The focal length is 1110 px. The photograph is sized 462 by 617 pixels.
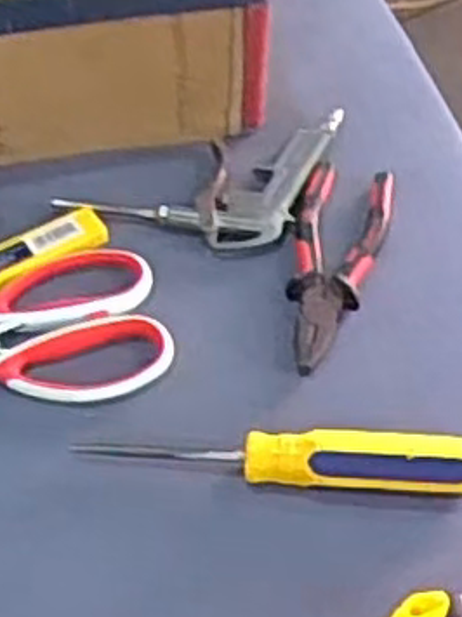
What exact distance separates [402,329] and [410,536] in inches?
5.29

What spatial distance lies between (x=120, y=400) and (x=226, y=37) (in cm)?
23.1

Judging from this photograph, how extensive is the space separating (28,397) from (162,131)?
0.213 m

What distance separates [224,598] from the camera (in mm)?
518

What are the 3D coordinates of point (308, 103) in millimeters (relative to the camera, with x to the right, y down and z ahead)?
(51, -134, 724)

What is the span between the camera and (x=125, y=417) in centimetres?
57.7

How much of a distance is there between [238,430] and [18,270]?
164mm

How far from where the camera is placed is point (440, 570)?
1.726 feet

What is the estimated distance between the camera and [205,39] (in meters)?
0.663

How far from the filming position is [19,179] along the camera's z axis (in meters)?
0.692

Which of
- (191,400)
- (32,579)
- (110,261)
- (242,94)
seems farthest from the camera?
(242,94)

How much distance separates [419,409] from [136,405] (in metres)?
0.147

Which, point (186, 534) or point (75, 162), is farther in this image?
point (75, 162)

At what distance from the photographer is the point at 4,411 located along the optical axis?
22.79 inches

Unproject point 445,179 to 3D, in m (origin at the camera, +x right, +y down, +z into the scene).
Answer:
(0.138, -0.083, 0.713)

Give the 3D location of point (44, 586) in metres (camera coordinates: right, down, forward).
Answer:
(-0.086, 0.129, 0.522)

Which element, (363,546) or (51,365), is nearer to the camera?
(363,546)

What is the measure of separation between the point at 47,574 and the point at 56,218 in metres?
0.221

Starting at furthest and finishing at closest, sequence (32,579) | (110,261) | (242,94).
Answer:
(242,94), (110,261), (32,579)

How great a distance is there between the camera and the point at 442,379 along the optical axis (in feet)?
1.944

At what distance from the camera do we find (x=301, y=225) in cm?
65.5

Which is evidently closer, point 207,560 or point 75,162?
point 207,560

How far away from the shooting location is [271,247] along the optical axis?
64.5 cm
